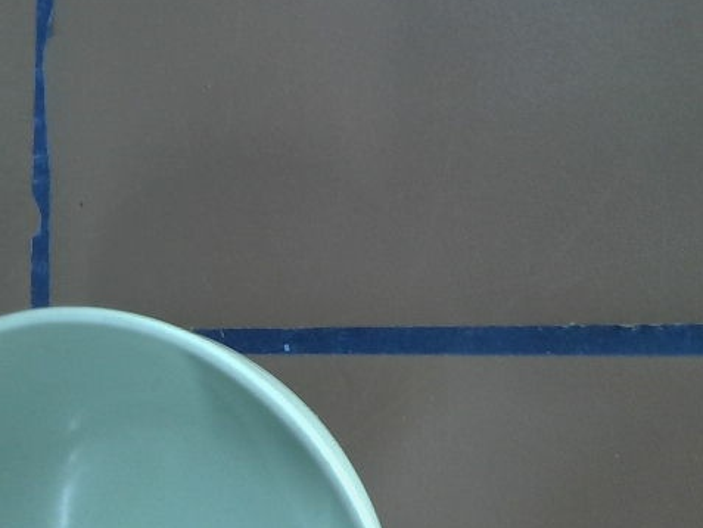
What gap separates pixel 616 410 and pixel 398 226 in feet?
0.307

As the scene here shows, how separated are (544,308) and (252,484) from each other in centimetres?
10.9

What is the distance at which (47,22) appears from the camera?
0.291 meters

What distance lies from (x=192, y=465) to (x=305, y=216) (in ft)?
0.327

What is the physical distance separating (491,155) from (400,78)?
0.044m

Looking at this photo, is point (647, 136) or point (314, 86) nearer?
point (647, 136)

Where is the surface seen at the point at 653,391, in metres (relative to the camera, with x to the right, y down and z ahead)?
(0.095, 0.040, 0.220)

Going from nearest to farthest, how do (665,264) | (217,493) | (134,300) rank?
(217,493)
(665,264)
(134,300)

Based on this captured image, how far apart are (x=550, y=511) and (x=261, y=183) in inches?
6.01

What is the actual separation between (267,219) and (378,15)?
0.086 metres

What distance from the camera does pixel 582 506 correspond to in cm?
22.5

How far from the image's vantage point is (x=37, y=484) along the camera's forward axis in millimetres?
195

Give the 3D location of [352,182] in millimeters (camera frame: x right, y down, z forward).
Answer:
(1, -30, 250)

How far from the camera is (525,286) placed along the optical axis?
231mm

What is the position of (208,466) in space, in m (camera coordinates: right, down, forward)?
(-0.041, 0.058, 0.196)

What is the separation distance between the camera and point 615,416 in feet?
0.732

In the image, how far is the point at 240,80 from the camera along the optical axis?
0.864ft

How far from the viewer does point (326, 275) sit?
0.252 m

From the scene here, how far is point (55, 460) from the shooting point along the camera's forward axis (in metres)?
0.196

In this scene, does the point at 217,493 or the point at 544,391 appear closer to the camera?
the point at 217,493

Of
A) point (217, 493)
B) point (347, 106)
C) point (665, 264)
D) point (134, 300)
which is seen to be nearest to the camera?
point (217, 493)

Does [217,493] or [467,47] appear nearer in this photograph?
[217,493]

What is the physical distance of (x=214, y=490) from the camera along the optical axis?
19.5cm
